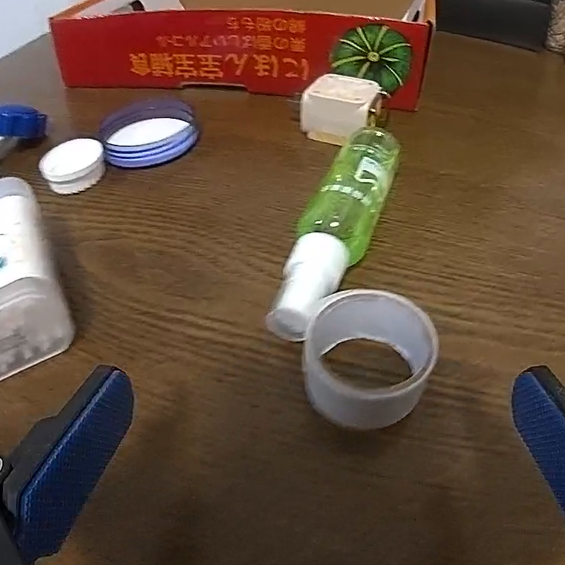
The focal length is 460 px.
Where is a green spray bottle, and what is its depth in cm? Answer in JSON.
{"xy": [336, 225], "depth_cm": 18.9}
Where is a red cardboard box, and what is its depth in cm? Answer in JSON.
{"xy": [262, 30], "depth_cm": 30.4}
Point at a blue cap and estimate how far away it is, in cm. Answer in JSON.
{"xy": [23, 121], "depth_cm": 26.5}
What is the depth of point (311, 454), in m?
0.142
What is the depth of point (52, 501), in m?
0.063
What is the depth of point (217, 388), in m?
0.159
